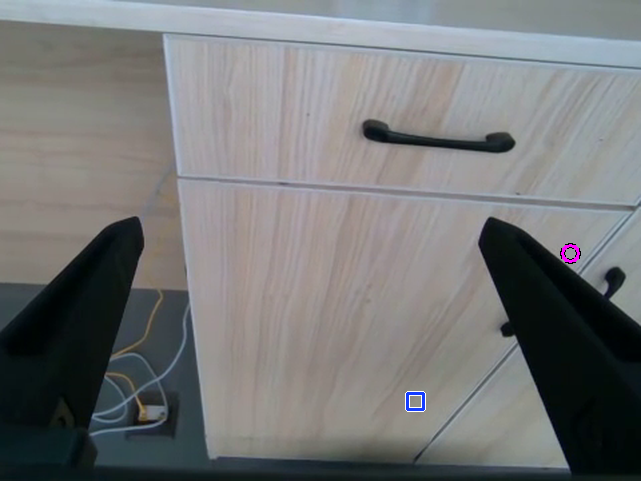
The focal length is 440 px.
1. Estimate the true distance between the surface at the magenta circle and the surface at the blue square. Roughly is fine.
I get 34 cm.
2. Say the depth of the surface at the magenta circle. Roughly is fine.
46 cm from the camera.
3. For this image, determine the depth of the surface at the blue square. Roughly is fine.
The depth is 68 cm.
